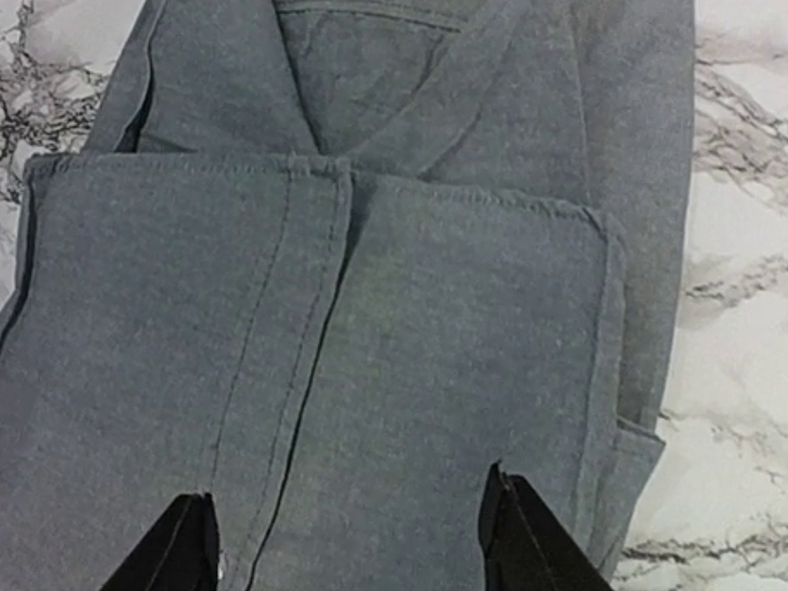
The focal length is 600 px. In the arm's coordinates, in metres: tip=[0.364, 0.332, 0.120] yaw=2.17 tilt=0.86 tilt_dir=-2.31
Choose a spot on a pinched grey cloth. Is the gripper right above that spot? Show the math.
Pinched grey cloth: pixel (351, 258)
Spot straight below the gripper: (402, 486)
Gap right in the image ≈ -0.014 m
Gap up in the image ≈ 0.073 m
Image right, in the arm's axes = (cos(yaw), sin(yaw)) = (cos(2.17), sin(2.17)) = (-0.564, 0.826)
Image up, in the arm's axes = (-sin(yaw), cos(yaw)) = (-0.826, -0.564)
Move = gap right · image right + gap up · image up = -0.014 · (-0.564, 0.826) + 0.073 · (-0.826, -0.564) = (-0.052, -0.053) m
New position = tip + move = (0.364, 0.332) + (-0.052, -0.053) = (0.312, 0.279) m
Length of the move = √((-0.052)² + (-0.053)²) = 0.074 m
Lined up (within 0.02 m)? 0.074 ≥ 0.02, so no
